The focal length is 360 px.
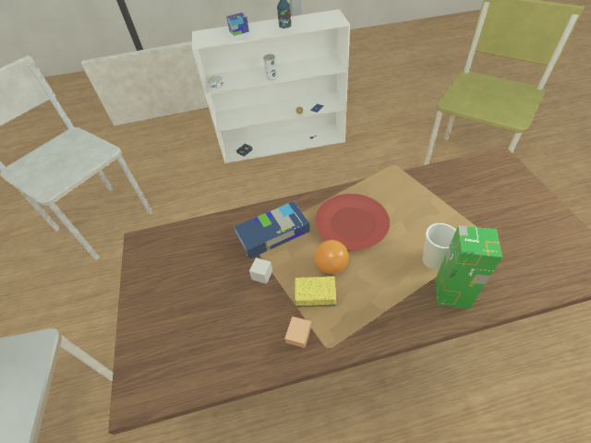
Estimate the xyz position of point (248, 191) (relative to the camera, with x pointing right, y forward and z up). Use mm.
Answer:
(-284, 2217, 183)

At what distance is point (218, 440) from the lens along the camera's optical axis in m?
1.366

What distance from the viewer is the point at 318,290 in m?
0.820

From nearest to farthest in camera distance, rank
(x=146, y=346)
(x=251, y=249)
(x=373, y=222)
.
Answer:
(x=146, y=346) → (x=251, y=249) → (x=373, y=222)

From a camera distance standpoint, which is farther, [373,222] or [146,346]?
[373,222]

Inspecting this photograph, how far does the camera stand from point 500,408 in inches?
53.91

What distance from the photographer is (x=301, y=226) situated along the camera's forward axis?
0.939 m

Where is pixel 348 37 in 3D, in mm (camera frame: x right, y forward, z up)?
(282, 1934, 978)

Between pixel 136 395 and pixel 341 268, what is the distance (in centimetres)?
50.5

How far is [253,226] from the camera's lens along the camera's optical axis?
3.106 ft

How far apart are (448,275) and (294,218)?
15.70 inches

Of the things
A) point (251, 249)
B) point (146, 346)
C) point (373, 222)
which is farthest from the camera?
point (373, 222)

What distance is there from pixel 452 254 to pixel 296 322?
0.351 m

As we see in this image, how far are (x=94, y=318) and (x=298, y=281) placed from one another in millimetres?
1353

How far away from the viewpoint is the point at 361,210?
1.003 metres

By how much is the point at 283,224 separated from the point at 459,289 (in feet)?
1.429

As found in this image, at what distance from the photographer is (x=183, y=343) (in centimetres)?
80.0

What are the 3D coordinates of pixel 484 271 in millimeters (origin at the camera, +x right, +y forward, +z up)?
(360, 694, -96)

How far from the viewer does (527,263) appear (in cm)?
86.9

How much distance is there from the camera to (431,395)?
4.641ft

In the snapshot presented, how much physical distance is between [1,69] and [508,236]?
6.857ft

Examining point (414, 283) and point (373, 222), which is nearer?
point (414, 283)
